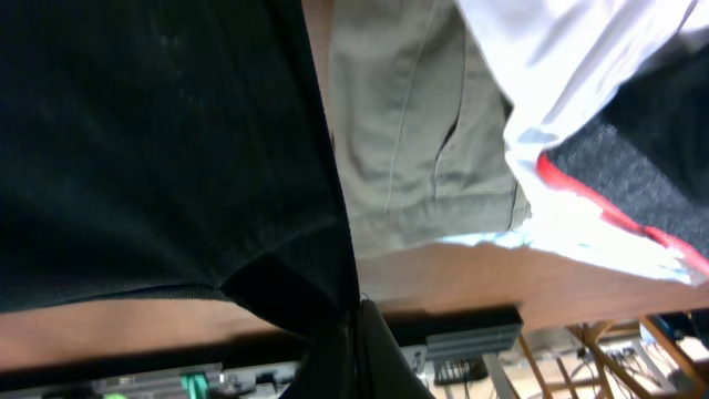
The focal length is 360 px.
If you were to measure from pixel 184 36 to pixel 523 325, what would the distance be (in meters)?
0.385

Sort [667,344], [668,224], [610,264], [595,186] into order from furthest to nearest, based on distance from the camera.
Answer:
1. [667,344]
2. [610,264]
3. [668,224]
4. [595,186]

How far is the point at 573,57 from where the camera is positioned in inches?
6.12

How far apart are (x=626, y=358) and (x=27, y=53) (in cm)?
264.0

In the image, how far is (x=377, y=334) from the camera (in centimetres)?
7.3

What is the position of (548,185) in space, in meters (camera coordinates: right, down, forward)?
(0.130, -0.008, 0.235)

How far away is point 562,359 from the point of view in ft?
6.941

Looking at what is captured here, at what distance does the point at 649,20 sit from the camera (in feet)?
0.487

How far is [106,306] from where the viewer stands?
295 millimetres

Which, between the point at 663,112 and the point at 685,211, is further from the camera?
the point at 685,211

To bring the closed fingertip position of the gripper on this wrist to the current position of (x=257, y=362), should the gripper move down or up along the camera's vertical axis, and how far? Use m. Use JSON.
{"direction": "down", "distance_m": 0.123}

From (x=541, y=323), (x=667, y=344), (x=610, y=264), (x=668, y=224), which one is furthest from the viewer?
(x=667, y=344)

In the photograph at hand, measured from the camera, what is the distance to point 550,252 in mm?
320

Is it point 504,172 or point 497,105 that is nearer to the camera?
point 497,105

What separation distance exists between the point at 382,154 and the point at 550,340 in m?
2.271

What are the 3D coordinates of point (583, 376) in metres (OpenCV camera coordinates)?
(1.410, 1.083, 2.160)

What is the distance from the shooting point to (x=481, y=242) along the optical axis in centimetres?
30.0

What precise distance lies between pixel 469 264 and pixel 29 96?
31.1 cm

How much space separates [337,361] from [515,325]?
362 millimetres

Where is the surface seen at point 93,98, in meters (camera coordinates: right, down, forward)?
(-0.115, -0.045, 0.159)

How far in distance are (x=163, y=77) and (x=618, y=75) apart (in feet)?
0.703

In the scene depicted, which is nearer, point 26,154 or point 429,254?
point 26,154

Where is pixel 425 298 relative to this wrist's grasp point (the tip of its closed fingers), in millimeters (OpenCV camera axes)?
(72, 62, 249)

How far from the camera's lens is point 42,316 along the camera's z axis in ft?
0.964

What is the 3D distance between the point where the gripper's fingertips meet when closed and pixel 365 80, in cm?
12.9

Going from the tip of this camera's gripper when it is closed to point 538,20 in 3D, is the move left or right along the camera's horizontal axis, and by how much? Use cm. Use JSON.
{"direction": "right", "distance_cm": 7.7}

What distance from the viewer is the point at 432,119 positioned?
18.9 centimetres
